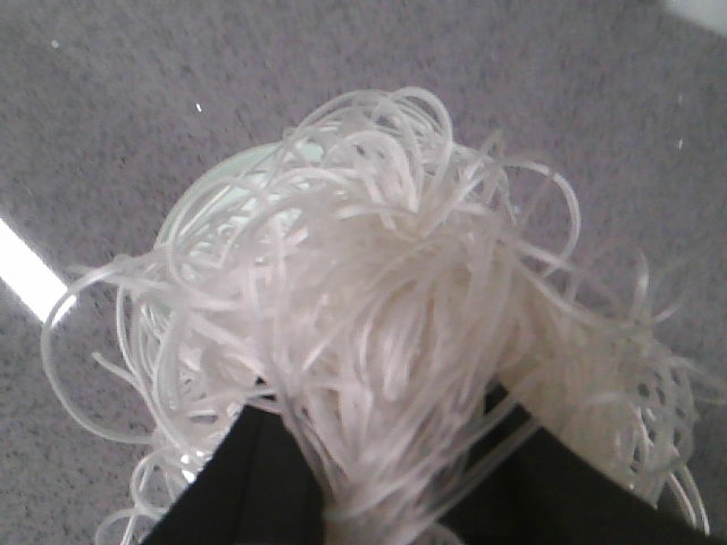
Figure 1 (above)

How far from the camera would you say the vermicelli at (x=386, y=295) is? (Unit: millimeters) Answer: roughly 100 mm
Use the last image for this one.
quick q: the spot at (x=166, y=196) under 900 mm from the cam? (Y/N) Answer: Y
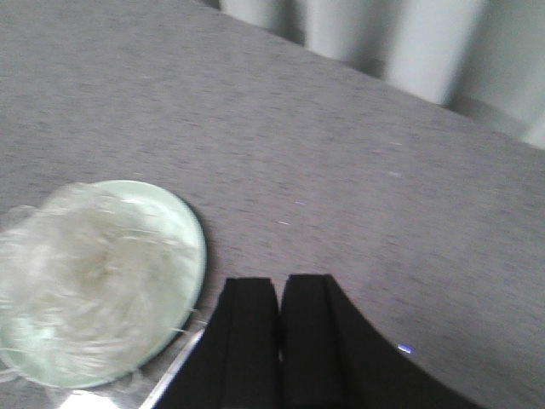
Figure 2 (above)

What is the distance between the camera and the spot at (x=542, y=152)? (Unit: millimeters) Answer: roughly 408 mm
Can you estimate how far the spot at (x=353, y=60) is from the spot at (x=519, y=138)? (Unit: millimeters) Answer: roughly 190 mm
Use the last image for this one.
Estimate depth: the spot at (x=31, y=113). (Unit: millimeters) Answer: roughly 481 mm
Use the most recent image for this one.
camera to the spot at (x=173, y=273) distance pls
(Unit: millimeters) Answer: roughly 368 mm
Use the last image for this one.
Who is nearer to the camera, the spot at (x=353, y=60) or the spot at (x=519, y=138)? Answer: the spot at (x=519, y=138)
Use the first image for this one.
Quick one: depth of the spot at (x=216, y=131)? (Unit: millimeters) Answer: roughly 465 mm
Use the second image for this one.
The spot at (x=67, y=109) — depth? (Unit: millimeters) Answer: roughly 479 mm
